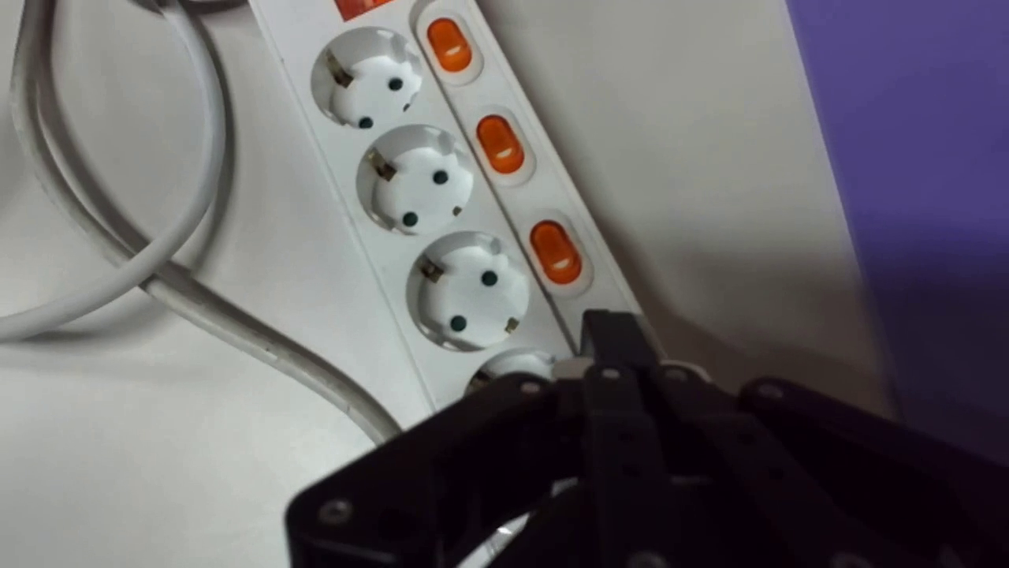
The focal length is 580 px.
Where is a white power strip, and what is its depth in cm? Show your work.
Position in the image: (482, 243)
Endpoints: (347, 212), (540, 123)
Span in the image = sqrt((540 - 347)**2 + (212 - 123)**2) = 213 px
Physical span ~ 7.2 cm
Depth = focal length * physical span / span in the image = 580 * 7.2 / 213 = 19.6 cm
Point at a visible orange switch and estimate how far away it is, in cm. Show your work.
Position in the image: (555, 249)
Endpoints: (541, 222), (571, 282)
Span in the image = sqrt((571 - 541)**2 + (282 - 222)**2) = 67 px
Physical span ~ 2.2 cm
Depth = focal length * physical span / span in the image = 580 * 2.2 / 67 = 19.0 cm
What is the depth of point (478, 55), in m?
0.203
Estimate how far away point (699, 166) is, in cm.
22.3
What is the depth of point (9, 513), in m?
0.217
